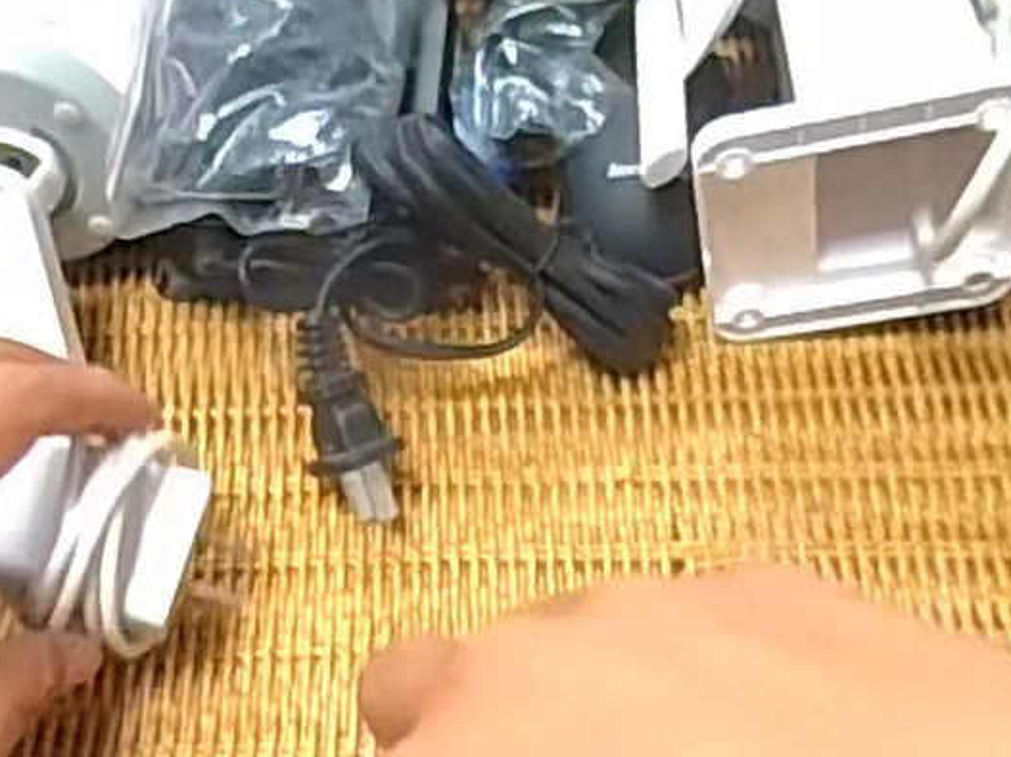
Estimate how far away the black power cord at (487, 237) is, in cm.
35.0
